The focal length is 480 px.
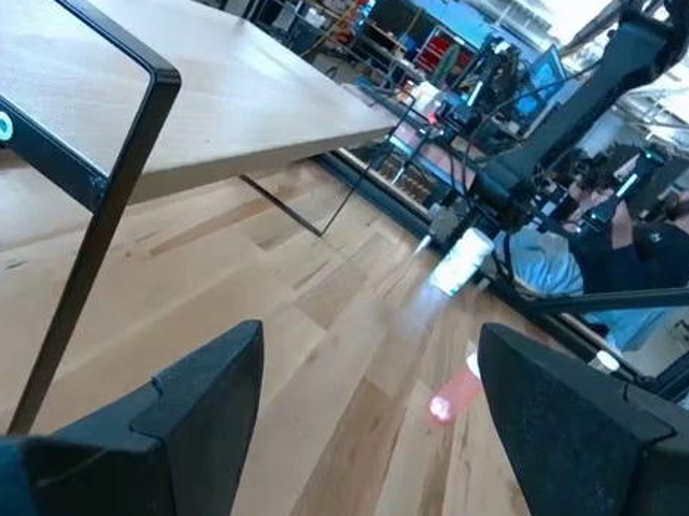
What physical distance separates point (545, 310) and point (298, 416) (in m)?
0.523

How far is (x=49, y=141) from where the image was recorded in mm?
126

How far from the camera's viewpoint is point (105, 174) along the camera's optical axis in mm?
126

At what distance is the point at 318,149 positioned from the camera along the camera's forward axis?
0.281 meters

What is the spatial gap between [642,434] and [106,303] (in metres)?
0.297

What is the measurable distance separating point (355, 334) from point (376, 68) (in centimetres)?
278.9

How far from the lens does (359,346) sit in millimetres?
413

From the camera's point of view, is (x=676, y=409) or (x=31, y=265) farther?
(x=31, y=265)

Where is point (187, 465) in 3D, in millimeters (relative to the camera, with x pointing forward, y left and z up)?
(62, 21, -27)

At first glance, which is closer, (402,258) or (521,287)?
(402,258)

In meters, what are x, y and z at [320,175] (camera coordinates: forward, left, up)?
(0.710, 0.036, 0.122)

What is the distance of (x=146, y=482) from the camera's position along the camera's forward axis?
0.051m

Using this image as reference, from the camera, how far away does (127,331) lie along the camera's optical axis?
0.284 m

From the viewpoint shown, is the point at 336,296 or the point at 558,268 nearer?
the point at 336,296

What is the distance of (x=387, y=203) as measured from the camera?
744 mm

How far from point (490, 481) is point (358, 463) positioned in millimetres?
127

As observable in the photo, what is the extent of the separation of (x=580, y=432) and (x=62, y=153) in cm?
13.5

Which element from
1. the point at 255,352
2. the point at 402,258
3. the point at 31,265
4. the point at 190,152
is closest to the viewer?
the point at 255,352

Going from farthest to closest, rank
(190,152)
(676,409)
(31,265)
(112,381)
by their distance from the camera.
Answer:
(31,265), (112,381), (190,152), (676,409)

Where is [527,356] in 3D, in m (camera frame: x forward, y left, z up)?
(0.087, -0.033, -0.018)

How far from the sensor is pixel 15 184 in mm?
329

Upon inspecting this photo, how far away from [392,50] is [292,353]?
2858mm

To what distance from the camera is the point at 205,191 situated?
0.472 meters
